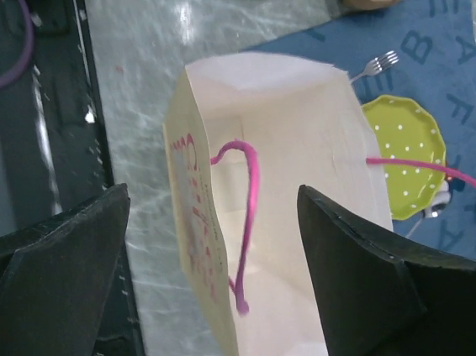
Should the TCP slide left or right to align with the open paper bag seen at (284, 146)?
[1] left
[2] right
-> [2]
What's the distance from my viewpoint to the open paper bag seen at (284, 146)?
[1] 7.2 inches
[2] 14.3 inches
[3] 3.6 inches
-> [2]
